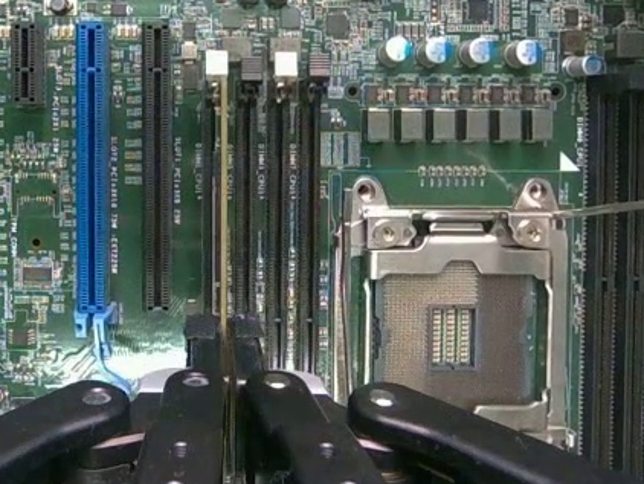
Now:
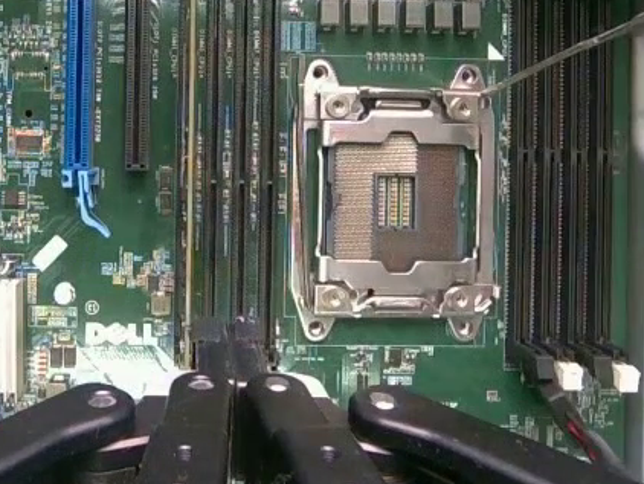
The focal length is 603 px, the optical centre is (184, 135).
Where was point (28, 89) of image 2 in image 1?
[35, 215]
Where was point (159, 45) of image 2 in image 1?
[181, 163]
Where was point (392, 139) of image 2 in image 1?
[450, 268]
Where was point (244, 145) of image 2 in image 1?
[280, 276]
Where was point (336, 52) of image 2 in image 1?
[384, 167]
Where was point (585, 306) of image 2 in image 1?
out of view
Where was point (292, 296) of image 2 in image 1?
hidden
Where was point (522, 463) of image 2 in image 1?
on the gripper
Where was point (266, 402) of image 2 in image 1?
on the gripper
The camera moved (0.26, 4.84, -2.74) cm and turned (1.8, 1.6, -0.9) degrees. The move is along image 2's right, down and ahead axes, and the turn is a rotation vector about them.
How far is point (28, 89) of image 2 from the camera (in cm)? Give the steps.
In image 1: (35, 215)
Lens distortion: small
With the camera's turn undone = (35, 215) rotated by (-1.8, -1.6, 0.9) degrees = (15, 233)
Disparity in y = 233 − 89 = 144 px
Pixels from centre = 233 − 135 = 98 px
Depth = (focal length × move down − pixels from centre × move ahead) / disparity = (603 × 4.84 − 98 × (-2.74)) / 144 = (2918.52 − (-268.52)) / 144 = 3187.04 / 144 = 22.1 cm
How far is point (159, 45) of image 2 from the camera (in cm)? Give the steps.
In image 1: (181, 163)
Lens distortion: small
With the camera's turn undone = (181, 163) rotated by (-1.8, -1.6, 0.9) degrees = (164, 182)
Disparity in y = 182 − 45 = 137 px
Pixels from centre = 182 − 135 = 47 px
Depth = (focal length × move down − pixels from centre × move ahead) / disparity = (603 × 4.84 − 47 × (-2.74)) / 137 = (2918.52 − (-128.78)) / 137 = 3047.3 / 137 = 22.2 cm
